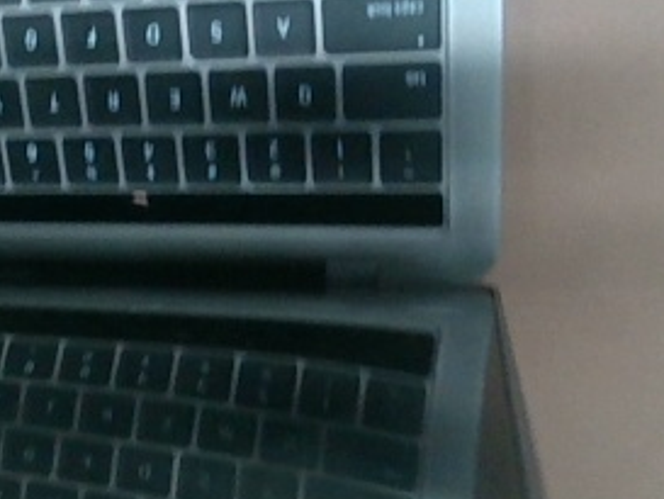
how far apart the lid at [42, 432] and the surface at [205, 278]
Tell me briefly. Roughly 3.6 in.
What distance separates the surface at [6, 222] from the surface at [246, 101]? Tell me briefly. ~3.5 in
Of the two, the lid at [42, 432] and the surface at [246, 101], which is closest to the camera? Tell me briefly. It looks like the lid at [42, 432] is nearer.
